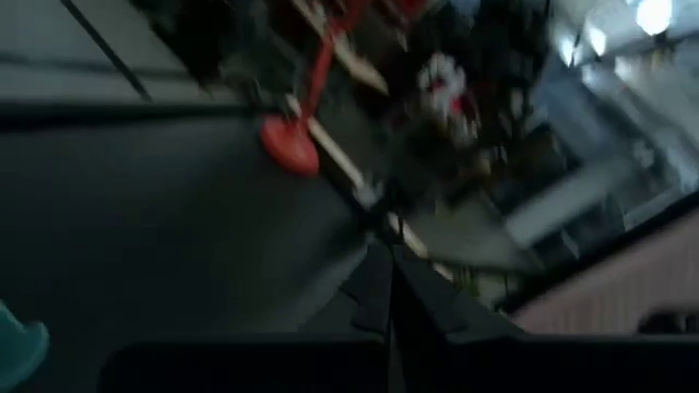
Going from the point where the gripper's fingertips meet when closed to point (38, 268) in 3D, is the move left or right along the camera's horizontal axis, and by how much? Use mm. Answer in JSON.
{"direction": "left", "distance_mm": 283}

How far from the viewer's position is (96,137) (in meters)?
0.435

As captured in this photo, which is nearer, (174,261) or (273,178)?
(174,261)

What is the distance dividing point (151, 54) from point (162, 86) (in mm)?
320

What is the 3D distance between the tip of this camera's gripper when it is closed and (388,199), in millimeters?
736

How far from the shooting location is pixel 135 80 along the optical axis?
6.221 feet

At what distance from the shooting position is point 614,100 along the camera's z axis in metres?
4.024

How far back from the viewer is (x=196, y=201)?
487 mm

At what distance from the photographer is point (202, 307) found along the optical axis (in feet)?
1.286

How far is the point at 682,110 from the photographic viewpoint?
3871 millimetres

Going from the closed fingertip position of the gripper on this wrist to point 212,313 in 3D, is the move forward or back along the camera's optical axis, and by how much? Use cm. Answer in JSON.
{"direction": "forward", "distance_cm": 28.6}

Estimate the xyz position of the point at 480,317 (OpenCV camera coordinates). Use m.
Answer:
(0.023, 0.021, 0.063)

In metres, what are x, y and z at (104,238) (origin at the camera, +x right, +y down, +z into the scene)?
(-0.256, 0.040, 0.362)

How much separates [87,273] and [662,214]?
91.3 cm

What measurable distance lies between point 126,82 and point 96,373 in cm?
198.0

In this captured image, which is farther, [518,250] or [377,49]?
[518,250]

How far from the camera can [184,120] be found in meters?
0.580

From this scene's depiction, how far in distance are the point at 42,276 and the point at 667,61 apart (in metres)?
5.362

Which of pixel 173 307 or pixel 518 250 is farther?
pixel 518 250

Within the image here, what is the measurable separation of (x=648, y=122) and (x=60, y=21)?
17.488 feet

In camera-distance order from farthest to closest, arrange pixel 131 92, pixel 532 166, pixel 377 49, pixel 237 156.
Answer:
pixel 532 166 → pixel 377 49 → pixel 131 92 → pixel 237 156

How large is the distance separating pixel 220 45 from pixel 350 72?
1090 millimetres

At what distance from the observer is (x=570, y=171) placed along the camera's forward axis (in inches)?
169.90

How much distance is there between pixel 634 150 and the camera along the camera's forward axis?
408.9 cm

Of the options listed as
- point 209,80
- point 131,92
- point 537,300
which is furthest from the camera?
point 209,80

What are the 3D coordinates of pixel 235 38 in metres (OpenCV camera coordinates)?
(-0.880, -1.214, 2.650)

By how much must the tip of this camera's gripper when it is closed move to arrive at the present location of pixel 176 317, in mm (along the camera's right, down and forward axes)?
(-192, 103, 254)
